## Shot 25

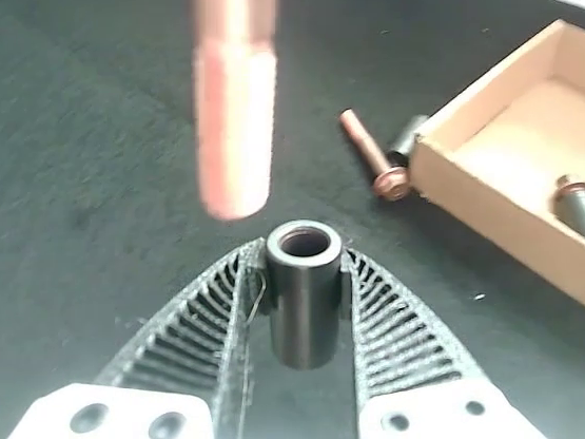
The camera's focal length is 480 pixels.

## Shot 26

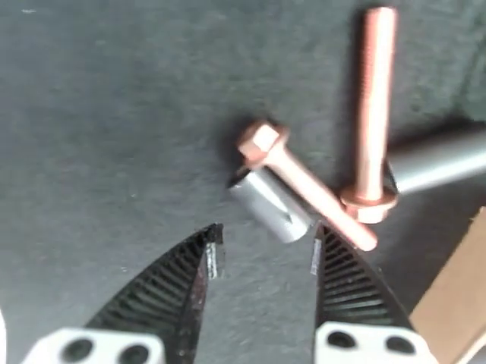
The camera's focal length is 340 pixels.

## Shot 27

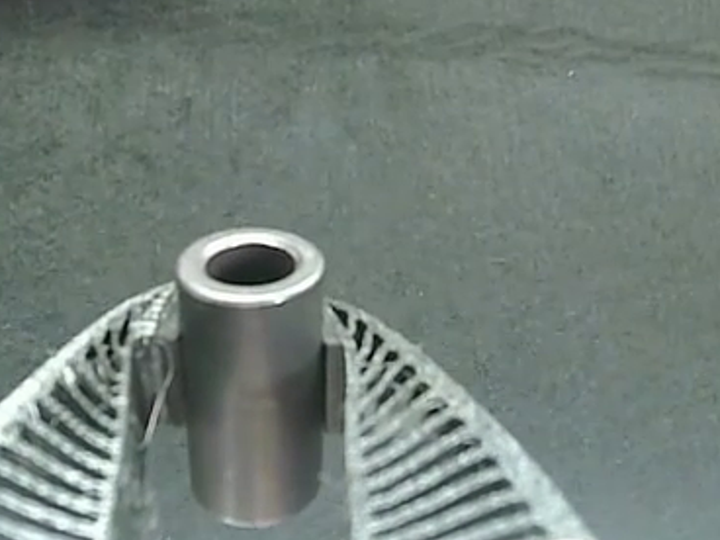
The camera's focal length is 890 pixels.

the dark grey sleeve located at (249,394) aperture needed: 2.1cm
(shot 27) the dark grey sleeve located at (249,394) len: 4.2cm
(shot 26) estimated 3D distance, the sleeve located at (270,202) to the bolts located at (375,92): 6.3cm
